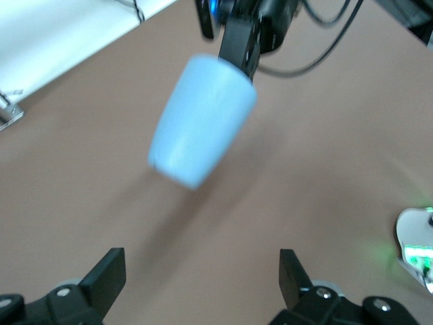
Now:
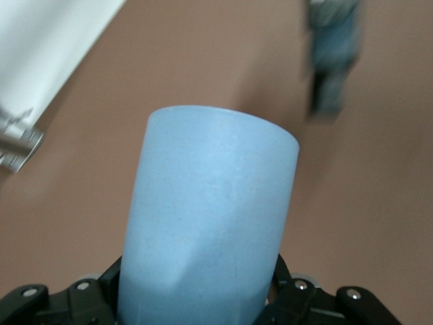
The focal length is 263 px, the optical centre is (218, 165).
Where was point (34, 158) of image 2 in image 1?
[10, 129]
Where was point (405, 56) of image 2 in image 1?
[306, 135]
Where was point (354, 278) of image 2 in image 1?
[238, 277]
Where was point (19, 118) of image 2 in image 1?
[5, 95]
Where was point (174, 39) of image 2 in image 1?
[154, 74]
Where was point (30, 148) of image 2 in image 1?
[8, 120]
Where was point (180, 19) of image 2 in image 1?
[163, 62]
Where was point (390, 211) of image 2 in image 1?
[273, 235]
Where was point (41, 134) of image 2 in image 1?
[21, 112]
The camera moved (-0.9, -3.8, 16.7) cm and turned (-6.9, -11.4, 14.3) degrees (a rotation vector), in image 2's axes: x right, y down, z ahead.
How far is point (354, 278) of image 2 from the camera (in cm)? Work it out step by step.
Same point in image 1: (238, 277)
Lens distortion: small
Without the rotation = (238, 277) rotated by (6.9, 11.4, -14.3) degrees = (313, 231)
Parallax in y = 231 − 278 = -47 px
Pixels from centre = 231 − 165 = 66 px
Depth = (focal length × move down − pixels from centre × move ahead) ÷ parallax = (263 × (-3.8) − 66 × 16.7) ÷ (-47) = (-999.4 − 1102.2) ÷ (-47) = -2101.6 ÷ (-47) = 44.7 cm
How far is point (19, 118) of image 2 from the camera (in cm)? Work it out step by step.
Same point in image 1: (5, 95)
Lens distortion: small
Without the rotation = (5, 95) rotated by (6.9, 11.4, -14.3) degrees = (63, 116)
Parallax in x = 63 − 19 = 44 px
Pixels from centre = 63 − 218 = -155 px
Depth = (focal length × move right − pixels from centre × move ahead) ÷ parallax = (263 × (-0.9) − (-155) × 16.7) ÷ 44 = (-236.7 − (-2588.5)) ÷ 44 = 2351.8 ÷ 44 = 53.5 cm
